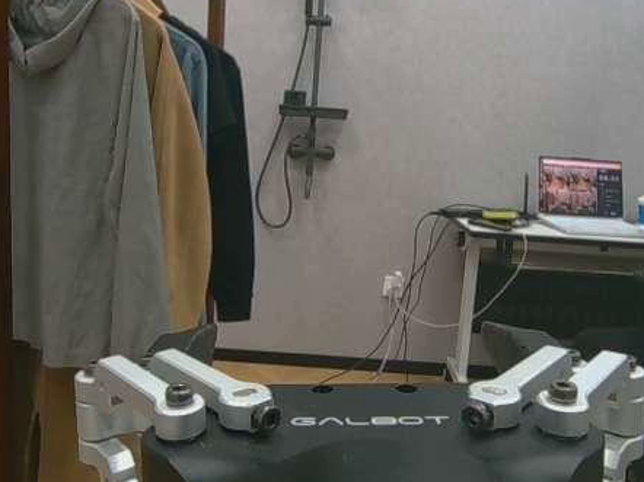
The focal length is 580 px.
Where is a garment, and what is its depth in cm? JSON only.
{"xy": [226, 155], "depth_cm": 127.3}
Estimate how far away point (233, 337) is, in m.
2.532
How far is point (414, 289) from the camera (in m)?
2.469
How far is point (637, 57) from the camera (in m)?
2.371
